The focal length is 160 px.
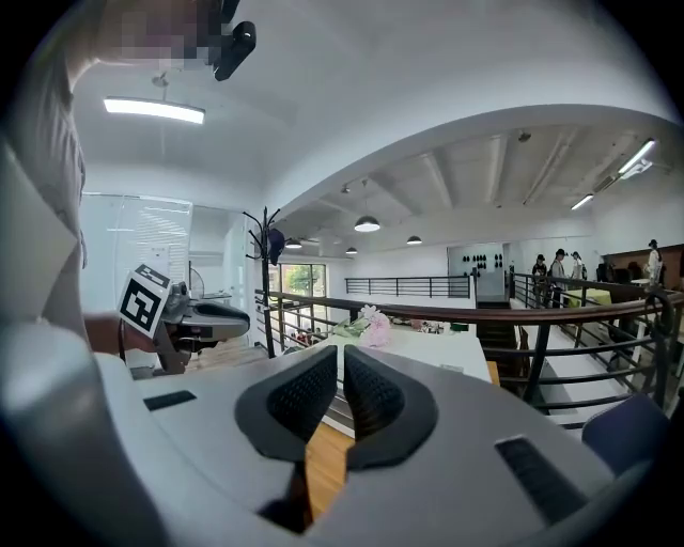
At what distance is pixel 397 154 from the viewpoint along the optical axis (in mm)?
1097

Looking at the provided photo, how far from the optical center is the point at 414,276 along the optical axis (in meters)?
6.705

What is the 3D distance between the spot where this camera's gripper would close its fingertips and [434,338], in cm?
45.4

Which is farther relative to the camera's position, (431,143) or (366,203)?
(366,203)

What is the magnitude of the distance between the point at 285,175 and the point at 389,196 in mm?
3373

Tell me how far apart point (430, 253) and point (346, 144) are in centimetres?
619.2

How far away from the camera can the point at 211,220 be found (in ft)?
7.847

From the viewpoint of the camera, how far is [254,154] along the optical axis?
98.28 inches

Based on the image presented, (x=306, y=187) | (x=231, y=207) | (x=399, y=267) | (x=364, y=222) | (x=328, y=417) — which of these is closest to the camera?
(x=328, y=417)

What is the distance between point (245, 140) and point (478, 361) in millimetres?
3662

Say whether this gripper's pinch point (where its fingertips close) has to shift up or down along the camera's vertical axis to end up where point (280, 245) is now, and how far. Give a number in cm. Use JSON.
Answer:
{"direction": "up", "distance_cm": 22.2}

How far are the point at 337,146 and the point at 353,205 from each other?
3876 mm

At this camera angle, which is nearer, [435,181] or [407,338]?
[407,338]

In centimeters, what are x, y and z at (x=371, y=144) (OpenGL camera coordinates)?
(23.2, 100.3, -110.8)

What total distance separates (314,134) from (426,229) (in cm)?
580.5

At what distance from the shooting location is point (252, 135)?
6.729ft

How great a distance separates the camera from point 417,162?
3.187m

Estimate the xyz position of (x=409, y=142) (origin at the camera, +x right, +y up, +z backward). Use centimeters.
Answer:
(49.1, 92.2, -95.3)

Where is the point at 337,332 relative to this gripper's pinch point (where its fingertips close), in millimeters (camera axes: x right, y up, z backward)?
(-10, -146, -376)

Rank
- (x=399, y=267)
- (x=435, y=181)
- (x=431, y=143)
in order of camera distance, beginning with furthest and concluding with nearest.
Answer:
(x=399, y=267) > (x=435, y=181) > (x=431, y=143)

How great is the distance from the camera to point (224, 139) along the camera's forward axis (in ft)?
6.355

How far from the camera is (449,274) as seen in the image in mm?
5930

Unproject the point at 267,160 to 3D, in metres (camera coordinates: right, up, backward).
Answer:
(-1.414, 2.046, -2.564)

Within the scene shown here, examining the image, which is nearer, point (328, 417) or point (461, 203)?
point (328, 417)

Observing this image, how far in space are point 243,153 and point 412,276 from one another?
705.8 centimetres

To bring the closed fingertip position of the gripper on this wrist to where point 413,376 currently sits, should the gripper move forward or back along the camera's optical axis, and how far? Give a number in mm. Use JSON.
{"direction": "back", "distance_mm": 40}

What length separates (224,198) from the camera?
2.323 m
